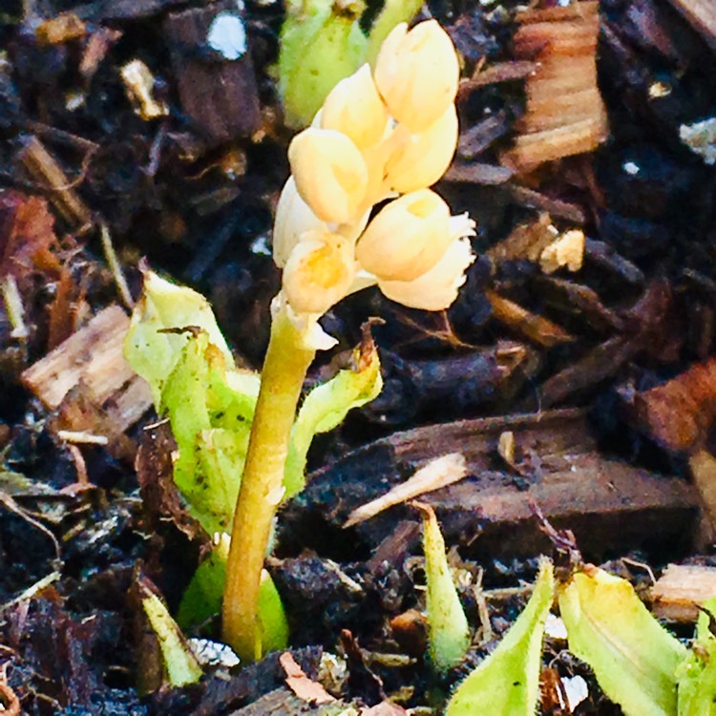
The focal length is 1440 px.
Let's figure out how wide the reddish brown wood fragment at (x=507, y=499) is. [cm] Answer: 1.7
Which of the reddish brown wood fragment at (x=507, y=499) and the dried leaf fragment at (x=303, y=682) is at the front, depth-wise? Answer: dried leaf fragment
which is nearer, the pale green sprout at (x=224, y=426) or the light brown bark piece at (x=92, y=376) Answer: pale green sprout
For a two-finger grasp, how wide is the pale green sprout at (x=224, y=426) (cm)? Answer: 2.2
